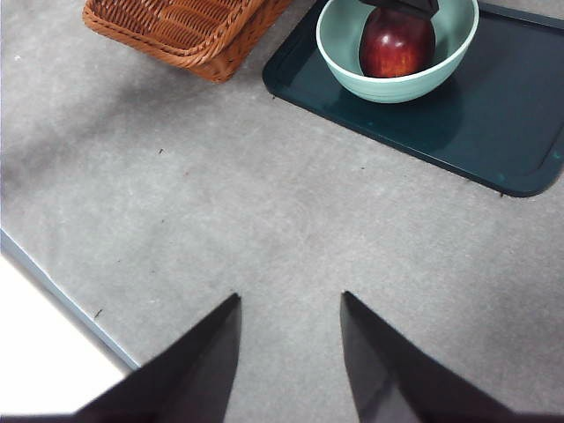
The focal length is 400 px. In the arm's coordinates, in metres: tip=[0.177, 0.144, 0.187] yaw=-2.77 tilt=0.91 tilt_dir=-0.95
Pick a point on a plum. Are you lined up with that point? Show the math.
Plum: at (397, 44)
Where the gripper would land if lowered straight down: (363, 372)
Error right in the picture ≈ 0.052 m
Error up in the picture ≈ 0.221 m
Picture right, in the arm's axes = (cos(yaw), sin(yaw)) = (cos(-2.77), sin(-2.77)) = (-0.932, -0.363)
Picture up, in the arm's axes = (-sin(yaw), cos(yaw)) = (0.363, -0.932)
Move = error right * picture right + error up * picture up = 0.052 * (-0.932, -0.363) + 0.221 * (0.363, -0.932) = (0.032, -0.225) m
Target = tip + move = (0.177, 0.144) + (0.032, -0.225) = (0.209, -0.081) m
Length of the move = sqrt(0.032^2 + (-0.225)^2) = 0.227 m
Lined up (within 0.02 m)? 0.227 >= 0.02, so no
